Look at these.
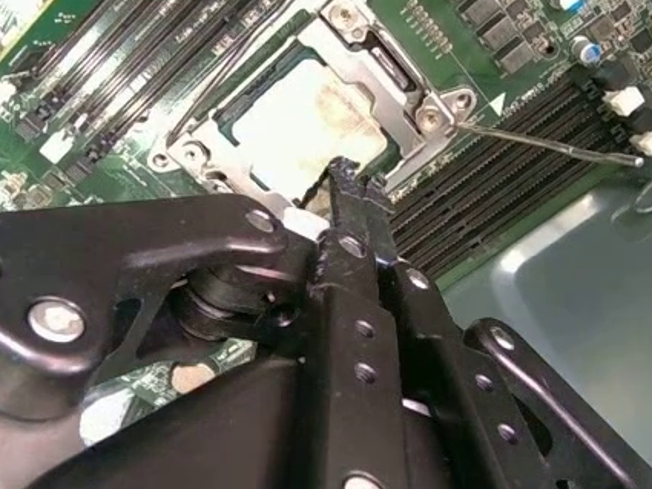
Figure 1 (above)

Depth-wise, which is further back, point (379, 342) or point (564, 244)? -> Point (564, 244)
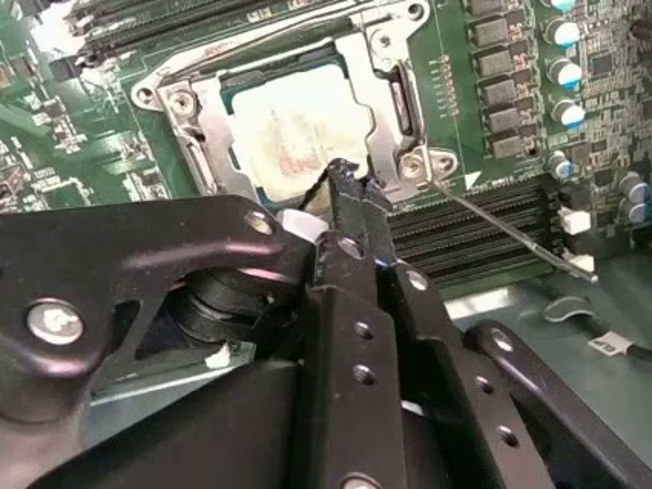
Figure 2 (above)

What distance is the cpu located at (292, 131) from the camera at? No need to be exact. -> Approximately 207 millimeters
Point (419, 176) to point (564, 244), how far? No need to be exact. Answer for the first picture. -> Approximately 62 millimeters
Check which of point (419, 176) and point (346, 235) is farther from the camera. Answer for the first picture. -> Point (419, 176)
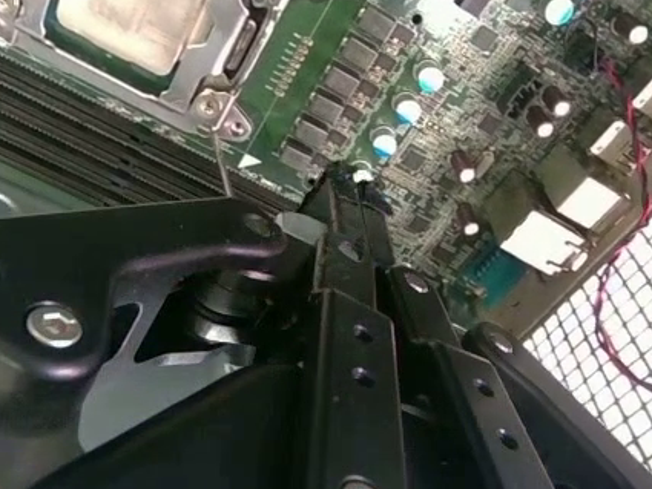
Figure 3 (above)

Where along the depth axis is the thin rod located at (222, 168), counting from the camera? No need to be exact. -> Approximately 213 millimeters
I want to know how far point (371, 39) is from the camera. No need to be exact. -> Approximately 189 millimeters
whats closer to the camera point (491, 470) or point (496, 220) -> Point (491, 470)
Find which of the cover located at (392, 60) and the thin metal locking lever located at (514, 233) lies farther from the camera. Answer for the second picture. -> The thin metal locking lever
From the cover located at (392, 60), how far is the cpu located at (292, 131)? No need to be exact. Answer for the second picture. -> Approximately 40 millimeters
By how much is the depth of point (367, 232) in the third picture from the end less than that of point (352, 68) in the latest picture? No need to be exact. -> 56 millimeters
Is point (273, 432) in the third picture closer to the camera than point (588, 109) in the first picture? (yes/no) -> Yes
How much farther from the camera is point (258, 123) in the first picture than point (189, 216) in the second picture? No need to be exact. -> 102 millimeters
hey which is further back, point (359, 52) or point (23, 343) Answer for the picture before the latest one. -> Point (359, 52)
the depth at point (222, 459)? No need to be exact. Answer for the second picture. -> Approximately 67 millimeters
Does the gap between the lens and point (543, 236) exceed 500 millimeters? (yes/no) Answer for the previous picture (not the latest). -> No
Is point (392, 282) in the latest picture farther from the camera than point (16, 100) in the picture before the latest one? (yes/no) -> No
